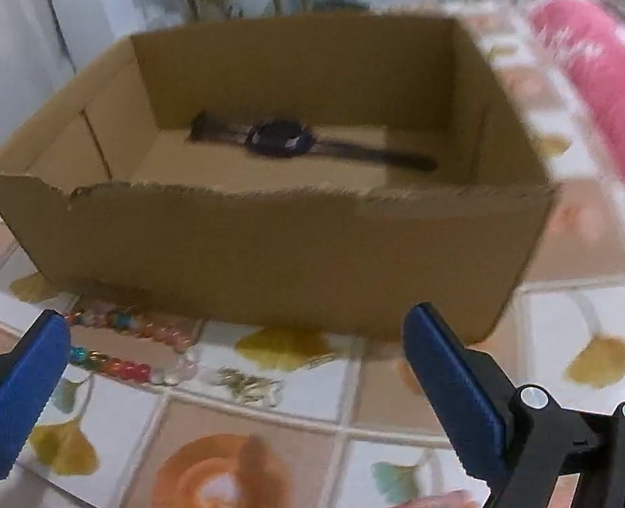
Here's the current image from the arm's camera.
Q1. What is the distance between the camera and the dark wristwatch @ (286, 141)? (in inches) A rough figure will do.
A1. 14

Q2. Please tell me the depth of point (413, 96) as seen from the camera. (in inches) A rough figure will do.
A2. 14

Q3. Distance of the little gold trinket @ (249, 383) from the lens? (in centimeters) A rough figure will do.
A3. 22

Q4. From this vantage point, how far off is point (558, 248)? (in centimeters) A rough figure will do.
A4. 26

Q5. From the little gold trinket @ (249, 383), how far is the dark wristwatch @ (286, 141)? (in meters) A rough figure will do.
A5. 0.21

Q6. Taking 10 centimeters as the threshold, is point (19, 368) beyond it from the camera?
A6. No

